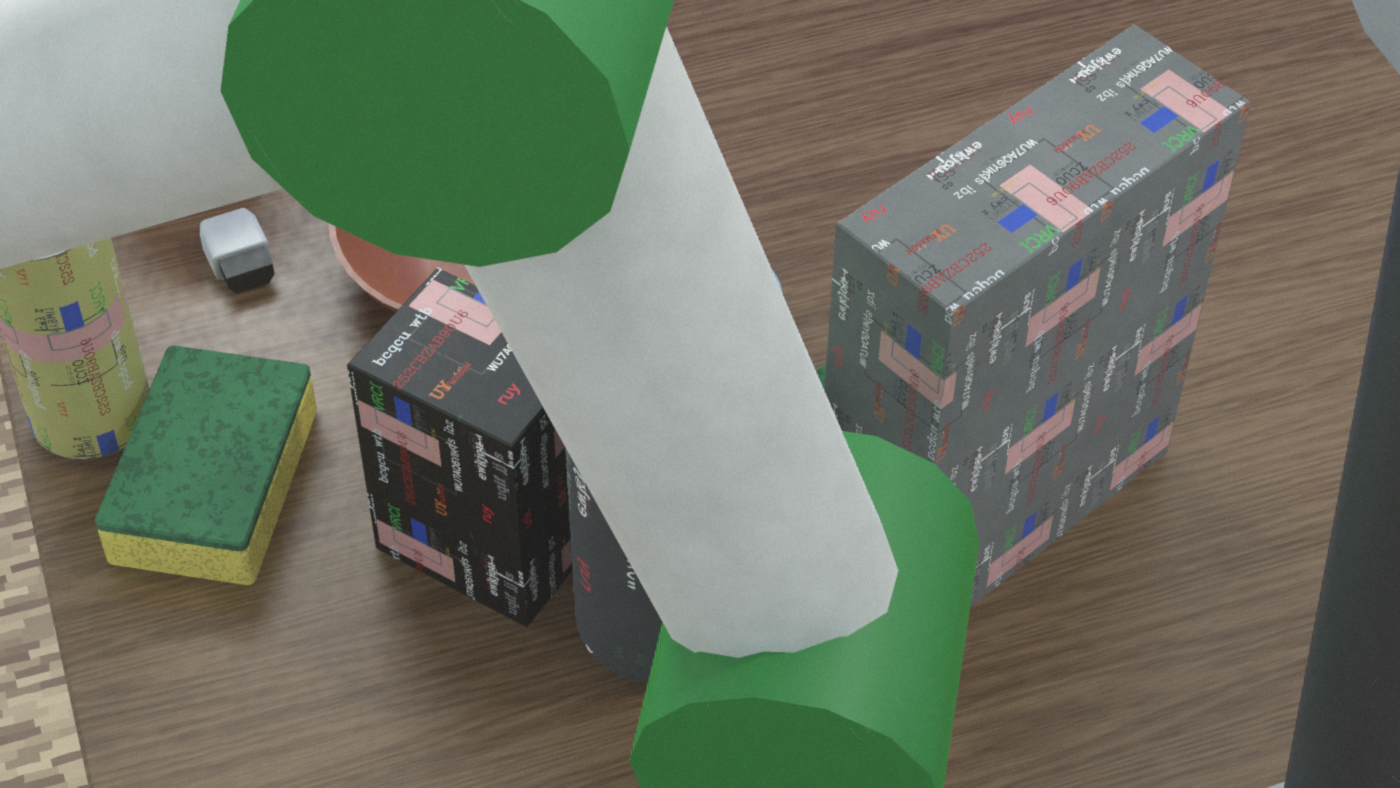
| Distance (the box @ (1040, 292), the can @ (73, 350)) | 40.0 cm |
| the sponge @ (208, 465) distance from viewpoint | 103.4 cm |
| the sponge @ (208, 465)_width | 6.9 cm |
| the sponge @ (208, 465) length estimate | 10.3 cm |
